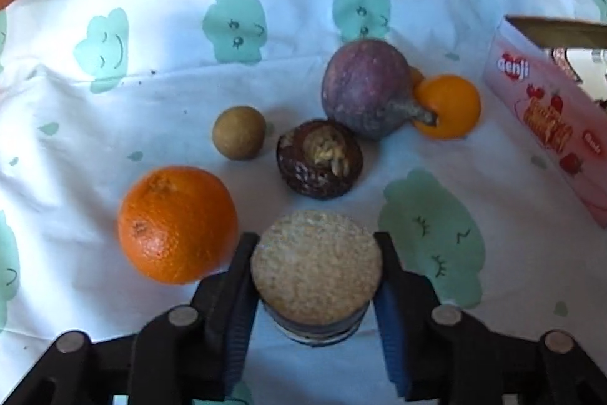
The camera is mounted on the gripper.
I'm trying to figure out which is smaller in real life, the dark seedy half fruit at (320,159) or the small brown round fruit at (238,133). Which is it?
Answer: small brown round fruit
The big orange at (177,224) doesn't move. Which direction in the frame, up or down, does the dark seedy half fruit at (320,159) have to travel to reach it?
Answer: down
To get the small brown round fruit at (238,133) onto the big orange at (177,224), is the required image direction down or up?
Answer: down
